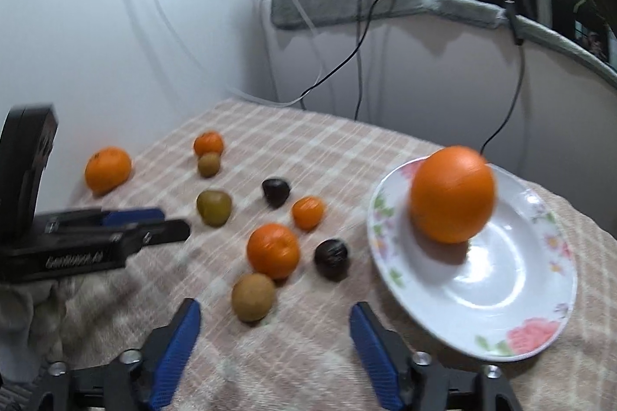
the smaller tan round fruit at (x=254, y=290), width
Report lengths in cm. Round it. Just the number. 3
checking depth order, the greenish-brown round fruit at (x=214, y=205) or the large orange at (x=454, y=190) nearer the camera? large orange
Distance, the smaller tan round fruit at (x=254, y=290) to the flowered white plate at (x=498, y=295), in cm? Round it. Just the number. 17
I need the actual distance from the greenish-brown round fruit at (x=214, y=205) to the large orange at (x=454, y=190), not the on-screen one. Report lengths in cm. Round it. Just the number. 19
